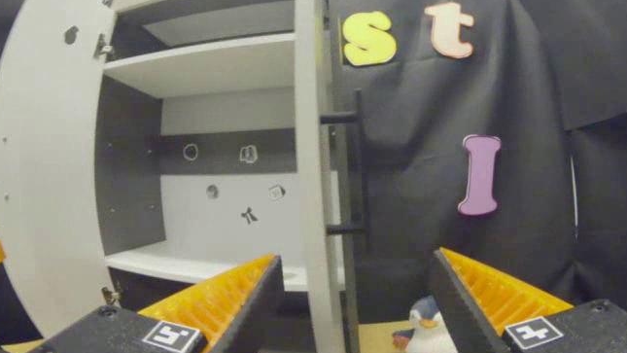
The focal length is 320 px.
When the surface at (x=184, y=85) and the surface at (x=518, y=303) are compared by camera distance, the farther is the surface at (x=184, y=85).
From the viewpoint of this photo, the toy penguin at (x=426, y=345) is fifty-eight centimetres away.
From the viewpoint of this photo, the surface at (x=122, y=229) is sixty-four centimetres away.
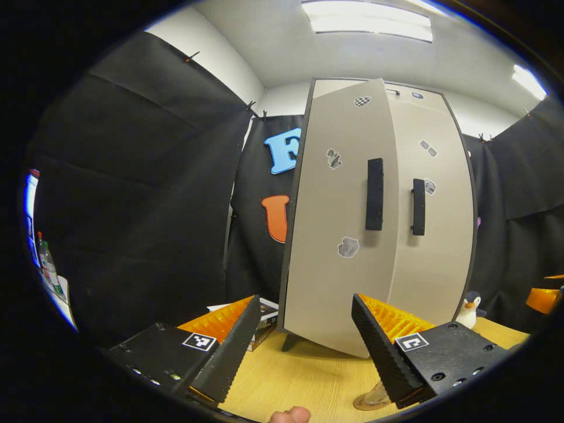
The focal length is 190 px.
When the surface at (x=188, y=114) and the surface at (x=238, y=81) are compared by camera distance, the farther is the surface at (x=238, y=81).
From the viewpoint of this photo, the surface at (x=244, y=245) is one hundred four centimetres away.
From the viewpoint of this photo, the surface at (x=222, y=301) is one hundred centimetres away.
